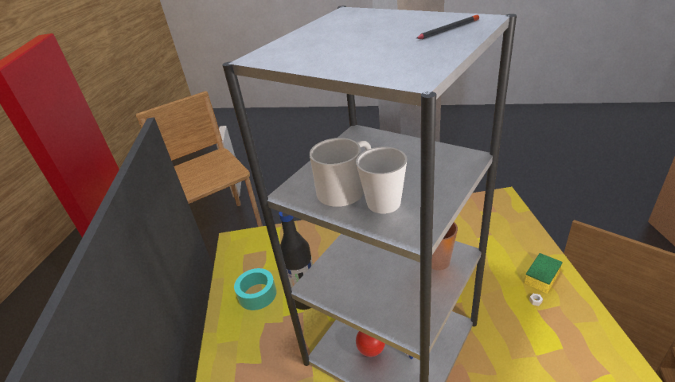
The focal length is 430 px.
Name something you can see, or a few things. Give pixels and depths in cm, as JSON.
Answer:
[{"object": "mug", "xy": [337, 177], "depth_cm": 66.1}, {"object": "pen", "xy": [448, 27], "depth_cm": 60.0}, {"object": "cup", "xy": [384, 184], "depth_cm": 62.5}, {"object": "sponge", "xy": [543, 272], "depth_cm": 110.7}]

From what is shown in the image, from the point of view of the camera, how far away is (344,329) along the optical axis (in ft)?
3.49

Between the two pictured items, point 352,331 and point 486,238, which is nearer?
point 486,238

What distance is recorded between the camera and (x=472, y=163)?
751 mm

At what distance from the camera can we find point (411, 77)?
48.8 cm

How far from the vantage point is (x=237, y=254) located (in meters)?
1.34

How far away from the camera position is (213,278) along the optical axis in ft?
4.18

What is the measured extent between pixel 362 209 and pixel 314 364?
1.624 feet

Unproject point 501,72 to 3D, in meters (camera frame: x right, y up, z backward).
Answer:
(0.255, 0.184, -0.675)

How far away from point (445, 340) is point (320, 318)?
1.028 feet

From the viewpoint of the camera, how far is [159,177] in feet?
3.80

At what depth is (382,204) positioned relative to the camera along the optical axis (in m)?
0.66

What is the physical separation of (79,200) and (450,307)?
1460 millimetres

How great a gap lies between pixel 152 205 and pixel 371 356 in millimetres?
641

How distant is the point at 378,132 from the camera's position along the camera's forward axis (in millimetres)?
875

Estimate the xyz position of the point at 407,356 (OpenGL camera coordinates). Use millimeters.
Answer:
(160, -377, -986)

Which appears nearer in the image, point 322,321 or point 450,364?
point 450,364

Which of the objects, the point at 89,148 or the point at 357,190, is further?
the point at 89,148
